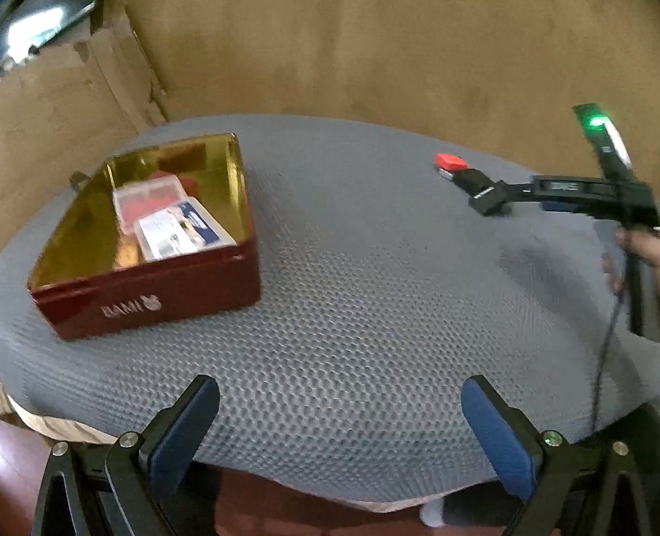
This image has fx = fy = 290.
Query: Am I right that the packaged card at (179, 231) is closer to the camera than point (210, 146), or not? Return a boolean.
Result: True
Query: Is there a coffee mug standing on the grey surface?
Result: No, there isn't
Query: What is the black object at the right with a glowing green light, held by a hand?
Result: A hand-held gripper
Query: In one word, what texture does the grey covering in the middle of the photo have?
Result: Dimpled
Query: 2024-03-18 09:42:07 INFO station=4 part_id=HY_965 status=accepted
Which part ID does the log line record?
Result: HY_965
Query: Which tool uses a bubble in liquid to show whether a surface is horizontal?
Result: A spirit level
